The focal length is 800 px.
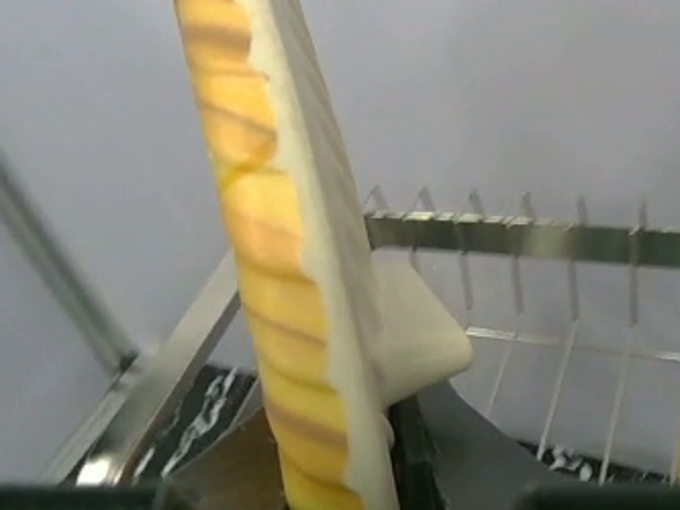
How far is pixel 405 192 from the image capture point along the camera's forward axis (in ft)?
1.954

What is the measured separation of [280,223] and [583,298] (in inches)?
21.68

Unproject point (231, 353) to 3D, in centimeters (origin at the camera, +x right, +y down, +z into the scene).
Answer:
(-12.3, 11.3, 92.0)

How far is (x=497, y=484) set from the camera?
0.077 metres

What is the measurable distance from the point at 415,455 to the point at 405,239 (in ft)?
1.237

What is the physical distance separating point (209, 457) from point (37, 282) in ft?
2.967

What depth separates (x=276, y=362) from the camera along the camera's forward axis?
74 mm

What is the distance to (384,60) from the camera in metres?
0.518

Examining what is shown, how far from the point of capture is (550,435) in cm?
73.3

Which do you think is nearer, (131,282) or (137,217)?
(137,217)

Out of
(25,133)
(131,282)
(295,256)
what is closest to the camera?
(295,256)

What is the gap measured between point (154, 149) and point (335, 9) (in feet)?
0.861

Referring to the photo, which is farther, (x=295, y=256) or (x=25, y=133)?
(x=25, y=133)

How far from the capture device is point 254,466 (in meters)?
0.085

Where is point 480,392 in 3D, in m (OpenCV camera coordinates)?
(0.130, 0.127, 0.733)

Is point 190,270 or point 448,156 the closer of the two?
point 448,156

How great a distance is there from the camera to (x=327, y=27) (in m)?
0.521

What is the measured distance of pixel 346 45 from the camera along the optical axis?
525mm

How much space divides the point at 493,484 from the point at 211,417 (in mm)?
845

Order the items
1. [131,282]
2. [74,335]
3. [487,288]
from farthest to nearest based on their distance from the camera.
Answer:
[74,335] > [131,282] > [487,288]

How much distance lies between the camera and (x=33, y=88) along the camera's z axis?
72.9 cm

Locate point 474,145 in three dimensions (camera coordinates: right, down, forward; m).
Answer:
(0.090, -0.073, 0.532)
